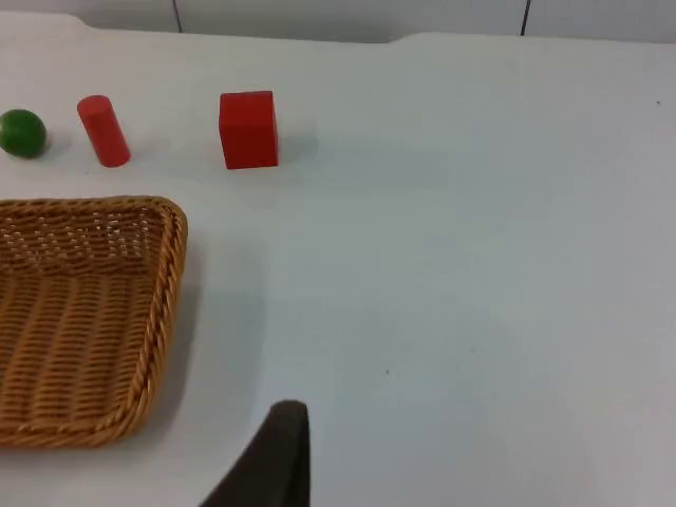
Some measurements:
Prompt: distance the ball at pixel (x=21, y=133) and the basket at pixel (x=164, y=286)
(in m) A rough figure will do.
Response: 0.27 meters or so.

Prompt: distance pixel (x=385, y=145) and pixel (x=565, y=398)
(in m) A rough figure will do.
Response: 0.29 meters or so.

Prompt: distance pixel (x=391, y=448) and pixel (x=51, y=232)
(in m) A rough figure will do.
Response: 0.29 meters or so.

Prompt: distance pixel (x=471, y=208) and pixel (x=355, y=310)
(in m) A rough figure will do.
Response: 0.14 meters or so.

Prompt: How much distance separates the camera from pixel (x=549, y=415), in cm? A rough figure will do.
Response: I'd say 42 centimeters.

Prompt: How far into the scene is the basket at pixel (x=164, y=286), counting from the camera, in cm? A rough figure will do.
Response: Its depth is about 42 centimeters.

